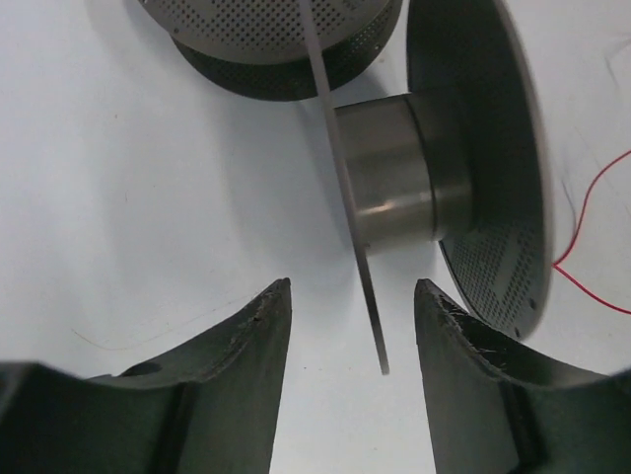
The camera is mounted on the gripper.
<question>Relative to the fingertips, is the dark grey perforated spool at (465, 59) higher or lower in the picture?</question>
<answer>higher</answer>
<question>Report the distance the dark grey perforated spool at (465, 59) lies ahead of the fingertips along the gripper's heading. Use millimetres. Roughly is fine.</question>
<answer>85</answer>
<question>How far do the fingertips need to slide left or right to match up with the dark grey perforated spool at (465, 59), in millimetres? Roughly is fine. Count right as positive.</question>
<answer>46</answer>
